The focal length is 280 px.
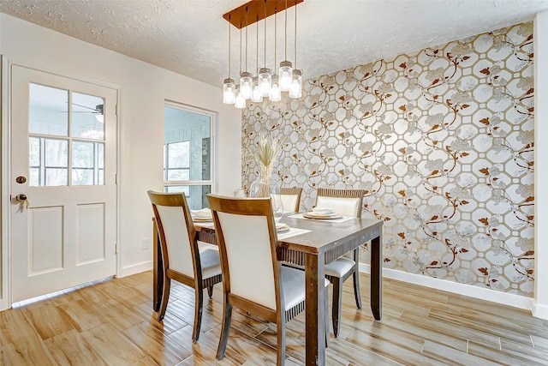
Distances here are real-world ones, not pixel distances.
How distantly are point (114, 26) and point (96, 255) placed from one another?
210 cm

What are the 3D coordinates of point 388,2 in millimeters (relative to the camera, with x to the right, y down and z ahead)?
(818, -1293, 1995)

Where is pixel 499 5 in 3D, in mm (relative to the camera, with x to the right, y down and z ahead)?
(1628, -1279, 2012)

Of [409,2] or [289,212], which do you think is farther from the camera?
[289,212]

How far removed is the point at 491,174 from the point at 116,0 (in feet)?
10.7

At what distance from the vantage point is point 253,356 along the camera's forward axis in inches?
63.8

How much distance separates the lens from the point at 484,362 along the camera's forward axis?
5.21 feet

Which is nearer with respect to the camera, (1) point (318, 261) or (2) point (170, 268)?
(1) point (318, 261)

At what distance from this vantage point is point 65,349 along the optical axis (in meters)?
1.68

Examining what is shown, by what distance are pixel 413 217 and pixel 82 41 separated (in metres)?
3.61

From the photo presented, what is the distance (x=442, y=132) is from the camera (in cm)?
262

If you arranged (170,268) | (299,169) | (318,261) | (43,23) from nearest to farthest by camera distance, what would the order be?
(318,261), (170,268), (43,23), (299,169)

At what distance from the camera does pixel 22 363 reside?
155 cm

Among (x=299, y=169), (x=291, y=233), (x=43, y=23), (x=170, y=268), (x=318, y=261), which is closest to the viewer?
(x=318, y=261)

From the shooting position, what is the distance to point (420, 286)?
2.71m

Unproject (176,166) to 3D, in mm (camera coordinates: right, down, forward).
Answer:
(-1233, -206, 3537)

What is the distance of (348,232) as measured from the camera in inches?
63.5

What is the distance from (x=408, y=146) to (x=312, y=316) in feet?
7.06

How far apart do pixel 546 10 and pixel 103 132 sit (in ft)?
12.7

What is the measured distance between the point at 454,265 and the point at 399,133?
1356mm

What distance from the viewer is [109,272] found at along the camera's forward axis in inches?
111

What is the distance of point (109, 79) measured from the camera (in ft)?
9.20
